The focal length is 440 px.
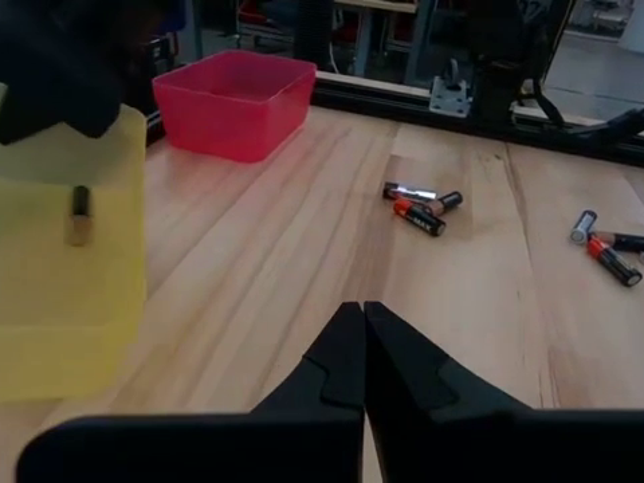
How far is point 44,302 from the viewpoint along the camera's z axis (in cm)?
26.5

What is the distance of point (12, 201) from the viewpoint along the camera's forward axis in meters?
0.310

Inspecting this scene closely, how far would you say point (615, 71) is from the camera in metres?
4.206

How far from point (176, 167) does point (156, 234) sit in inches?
4.57

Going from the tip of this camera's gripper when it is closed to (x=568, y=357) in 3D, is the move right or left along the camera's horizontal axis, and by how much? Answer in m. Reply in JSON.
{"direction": "right", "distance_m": 0.146}

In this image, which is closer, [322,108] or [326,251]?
[326,251]

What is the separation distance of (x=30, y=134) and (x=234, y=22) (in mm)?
3862

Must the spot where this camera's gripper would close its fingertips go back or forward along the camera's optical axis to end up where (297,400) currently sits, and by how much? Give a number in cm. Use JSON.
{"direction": "back", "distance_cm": 5.0}

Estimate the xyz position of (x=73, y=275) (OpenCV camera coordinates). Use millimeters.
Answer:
(-163, 23, 284)

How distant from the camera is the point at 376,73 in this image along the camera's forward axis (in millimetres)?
3165

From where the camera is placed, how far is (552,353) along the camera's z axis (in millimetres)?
275

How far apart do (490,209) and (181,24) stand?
325.9 cm

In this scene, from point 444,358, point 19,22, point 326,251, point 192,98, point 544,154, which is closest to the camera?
point 444,358

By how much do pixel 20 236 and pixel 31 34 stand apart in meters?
0.161

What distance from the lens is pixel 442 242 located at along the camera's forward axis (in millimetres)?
367

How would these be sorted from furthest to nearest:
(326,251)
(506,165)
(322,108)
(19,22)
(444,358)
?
(322,108)
(506,165)
(326,251)
(19,22)
(444,358)

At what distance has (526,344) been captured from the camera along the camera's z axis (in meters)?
0.279

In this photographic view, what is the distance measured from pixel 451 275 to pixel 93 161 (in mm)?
279

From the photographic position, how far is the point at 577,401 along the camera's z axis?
245 mm

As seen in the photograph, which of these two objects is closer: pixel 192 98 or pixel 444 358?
pixel 444 358

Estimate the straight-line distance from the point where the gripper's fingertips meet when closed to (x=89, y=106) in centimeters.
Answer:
17.9

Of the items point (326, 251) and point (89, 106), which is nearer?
point (89, 106)

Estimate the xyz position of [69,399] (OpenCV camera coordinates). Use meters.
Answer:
(-0.127, 0.080, 0.217)

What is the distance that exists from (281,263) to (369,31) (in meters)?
2.946

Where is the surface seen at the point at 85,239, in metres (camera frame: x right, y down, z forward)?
(-0.167, -0.001, 0.306)

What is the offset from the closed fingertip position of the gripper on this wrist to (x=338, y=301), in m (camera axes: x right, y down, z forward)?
(0.001, 0.021, 0.186)

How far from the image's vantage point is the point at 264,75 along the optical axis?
1.849 ft
